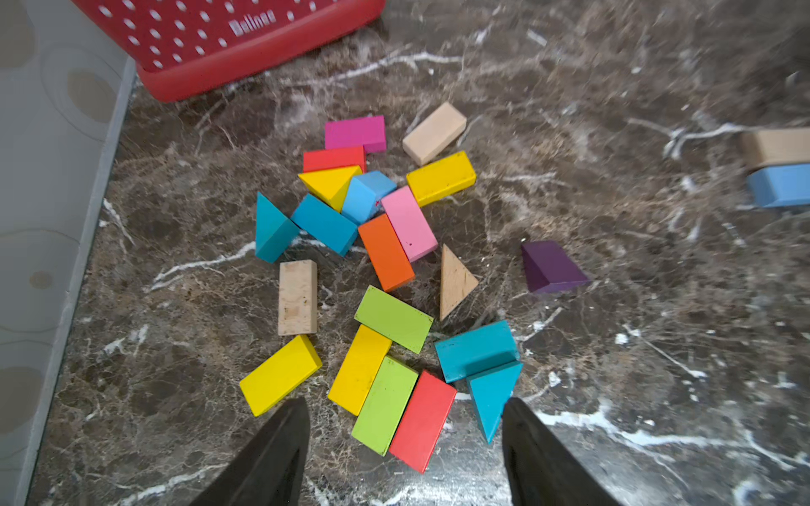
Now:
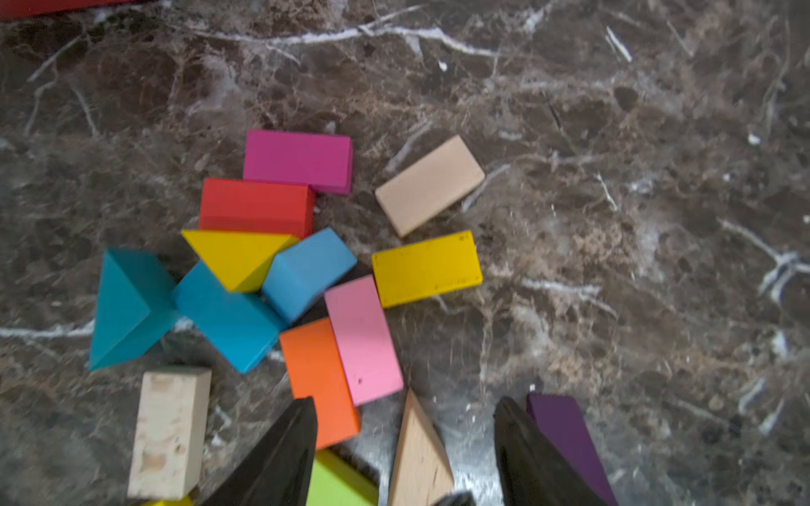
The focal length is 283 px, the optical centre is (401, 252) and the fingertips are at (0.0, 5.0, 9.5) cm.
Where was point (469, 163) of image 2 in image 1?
[456, 114]
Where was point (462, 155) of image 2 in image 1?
[450, 110]
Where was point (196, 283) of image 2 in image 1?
[305, 207]
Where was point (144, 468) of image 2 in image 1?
[286, 317]
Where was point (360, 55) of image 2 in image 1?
[381, 76]
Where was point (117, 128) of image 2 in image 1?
[246, 142]
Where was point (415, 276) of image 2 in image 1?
[434, 180]
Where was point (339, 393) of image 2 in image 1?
[399, 254]
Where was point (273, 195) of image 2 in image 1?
[344, 152]
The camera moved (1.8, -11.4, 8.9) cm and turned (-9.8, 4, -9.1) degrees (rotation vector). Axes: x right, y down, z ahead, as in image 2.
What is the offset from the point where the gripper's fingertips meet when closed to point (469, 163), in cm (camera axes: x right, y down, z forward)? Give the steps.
Match in image 1: (456, 114)
Lens distortion: small, but non-square pixels can throw off triangulation
Depth by eye ≈ 16.6 cm
Right of the camera ≈ 4.0 cm
Down from the camera ≈ -4.9 cm
From the fingertips = (right, down, depth) - fingertips = (4.0, -4.9, 16.6) - (0.0, 5.0, 9.5) = (4.0, -9.9, 7.1) cm
Would the fingertips close on that exact spot? no
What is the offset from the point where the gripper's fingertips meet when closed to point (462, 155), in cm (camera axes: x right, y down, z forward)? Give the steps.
Match in image 1: (450, 110)
Lens distortion: small, but non-square pixels can throw off triangulation
Depth by eye ≈ 16.6 cm
Right of the camera ≈ 3.6 cm
Down from the camera ≈ -5.3 cm
From the fingertips = (right, down, depth) - fingertips = (3.6, -5.3, 16.6) - (0.0, 5.0, 9.5) = (3.6, -10.3, 7.1) cm
Would the fingertips close on that exact spot? no
